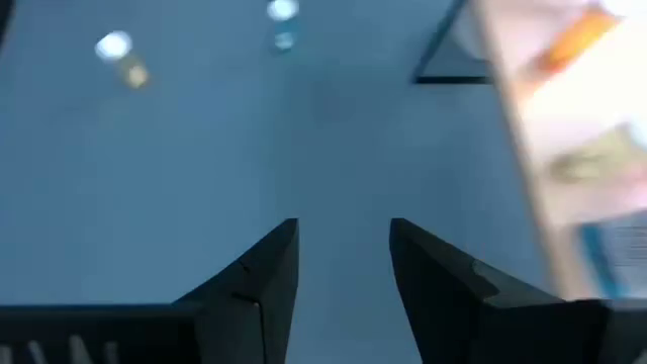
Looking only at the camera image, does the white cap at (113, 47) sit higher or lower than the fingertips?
Higher.
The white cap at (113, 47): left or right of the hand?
left
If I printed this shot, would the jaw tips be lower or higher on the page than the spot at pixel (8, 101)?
Lower.
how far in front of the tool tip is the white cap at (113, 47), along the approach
26.5cm forward.
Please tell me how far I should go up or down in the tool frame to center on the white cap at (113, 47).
6.6cm up.
